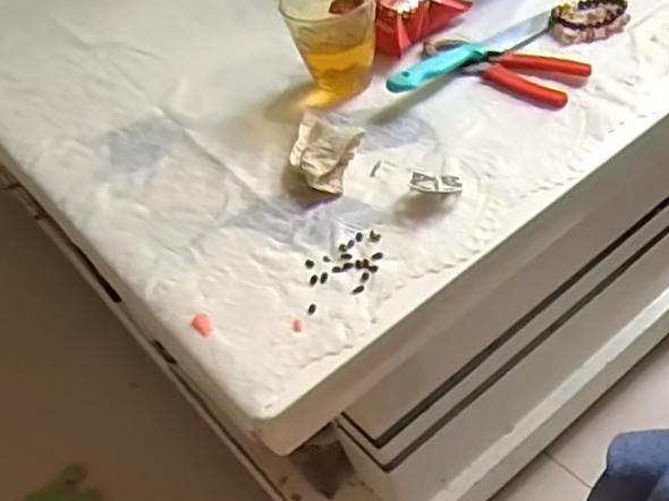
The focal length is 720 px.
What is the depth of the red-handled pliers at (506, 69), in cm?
65.3
